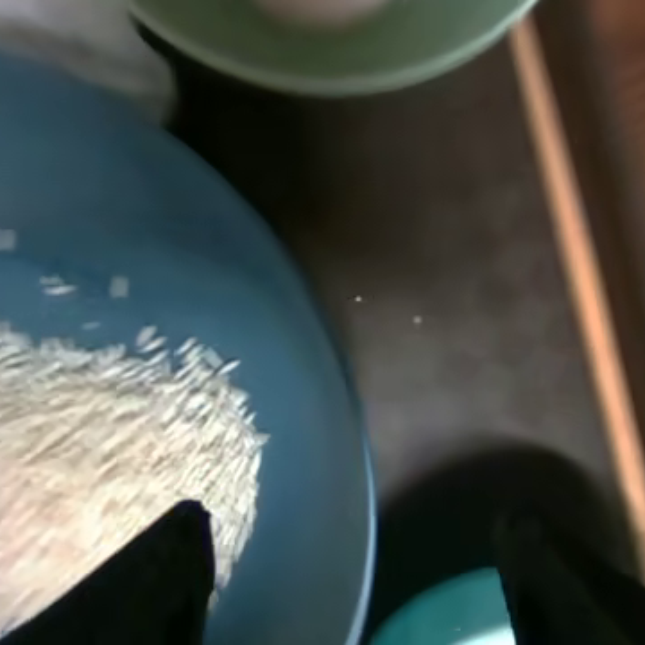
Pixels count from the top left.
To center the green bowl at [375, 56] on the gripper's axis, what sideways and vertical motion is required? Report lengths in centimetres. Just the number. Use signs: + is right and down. [0.6, -6.9]
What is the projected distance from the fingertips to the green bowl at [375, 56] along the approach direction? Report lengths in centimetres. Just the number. 7.0
